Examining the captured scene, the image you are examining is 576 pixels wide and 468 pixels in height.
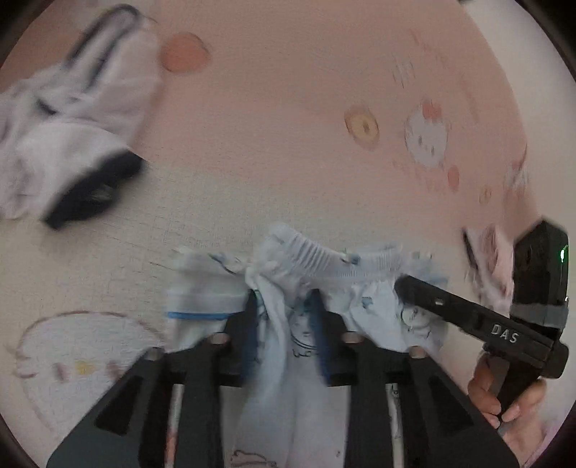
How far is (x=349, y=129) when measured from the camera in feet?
0.938

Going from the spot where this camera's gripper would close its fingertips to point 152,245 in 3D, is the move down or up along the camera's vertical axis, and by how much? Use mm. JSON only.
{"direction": "up", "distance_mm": 30}

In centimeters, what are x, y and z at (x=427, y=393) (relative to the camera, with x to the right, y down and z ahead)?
(4.5, 4.9, 4.7)

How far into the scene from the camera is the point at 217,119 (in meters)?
0.207

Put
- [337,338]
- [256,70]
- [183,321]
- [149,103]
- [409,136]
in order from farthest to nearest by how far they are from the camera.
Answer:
1. [409,136]
2. [256,70]
3. [149,103]
4. [183,321]
5. [337,338]

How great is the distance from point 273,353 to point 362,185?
0.747 feet

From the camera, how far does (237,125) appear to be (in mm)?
215

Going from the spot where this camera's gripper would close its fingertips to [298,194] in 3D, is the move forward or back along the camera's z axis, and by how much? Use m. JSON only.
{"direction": "forward", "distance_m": 0.081}

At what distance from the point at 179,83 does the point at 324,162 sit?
0.690 feet

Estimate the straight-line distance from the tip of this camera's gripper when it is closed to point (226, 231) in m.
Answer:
0.069

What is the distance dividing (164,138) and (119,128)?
1.99 inches

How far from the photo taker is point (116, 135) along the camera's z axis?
0.404 ft

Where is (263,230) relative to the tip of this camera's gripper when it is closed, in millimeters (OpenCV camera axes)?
(-17, -42, 47)

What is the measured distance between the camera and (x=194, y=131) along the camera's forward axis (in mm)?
191

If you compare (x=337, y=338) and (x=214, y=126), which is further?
(x=214, y=126)

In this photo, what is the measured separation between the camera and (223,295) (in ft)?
0.445

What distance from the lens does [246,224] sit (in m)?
0.174

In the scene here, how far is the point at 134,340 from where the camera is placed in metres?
0.103

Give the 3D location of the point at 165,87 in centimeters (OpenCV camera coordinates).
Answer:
(-14.0, -17.7, 18.5)

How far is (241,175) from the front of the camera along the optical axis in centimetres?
19.3

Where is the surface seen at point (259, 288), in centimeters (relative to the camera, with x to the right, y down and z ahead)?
(-1.5, 2.9, 12.6)

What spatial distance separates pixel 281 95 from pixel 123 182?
0.220 meters

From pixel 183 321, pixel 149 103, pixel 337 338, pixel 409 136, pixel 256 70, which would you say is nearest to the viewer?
pixel 337 338

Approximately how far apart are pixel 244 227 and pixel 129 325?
113 mm

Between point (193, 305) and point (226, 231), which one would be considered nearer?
point (193, 305)

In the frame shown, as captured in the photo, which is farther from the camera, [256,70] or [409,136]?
[409,136]

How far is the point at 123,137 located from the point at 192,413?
0.194m
